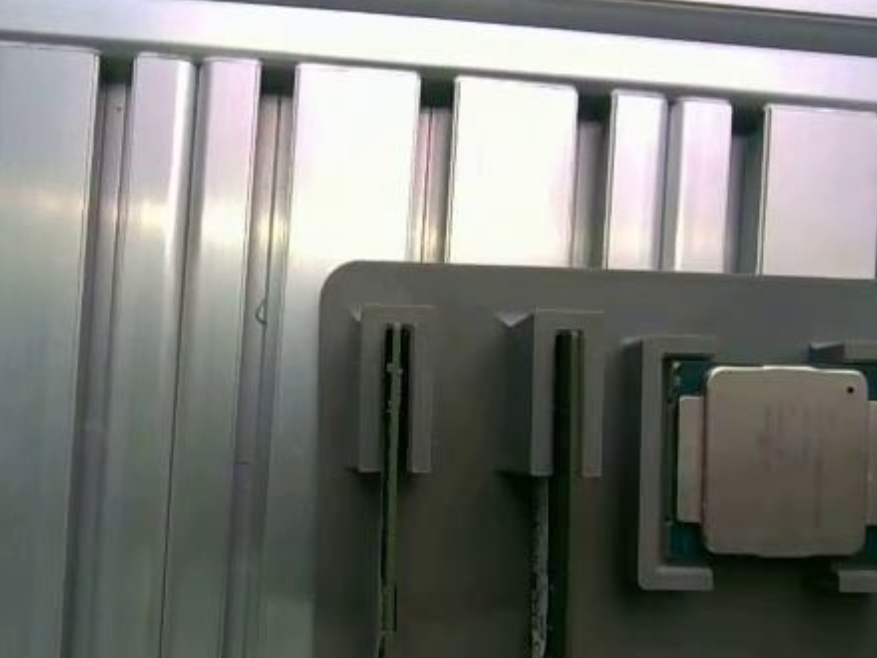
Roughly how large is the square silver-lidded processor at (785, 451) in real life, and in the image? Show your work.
Physical size ~ 4.3 cm
Endpoints: (785, 367), (785, 557)
Size in pixels = 557 - 367 = 190 px
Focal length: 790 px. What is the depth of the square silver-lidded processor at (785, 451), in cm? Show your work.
Depth = focal length * physical size / size in pixels = 790 * 4.3 / 190 = 17.9 cm
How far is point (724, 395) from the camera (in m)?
0.176
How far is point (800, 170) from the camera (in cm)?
19.8
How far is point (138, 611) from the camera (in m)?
0.192
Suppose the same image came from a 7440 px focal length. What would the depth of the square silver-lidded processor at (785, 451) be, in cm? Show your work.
Depth = focal length * physical size / size in pixels = 7440 * 4.3 / 190 = 168.4 cm
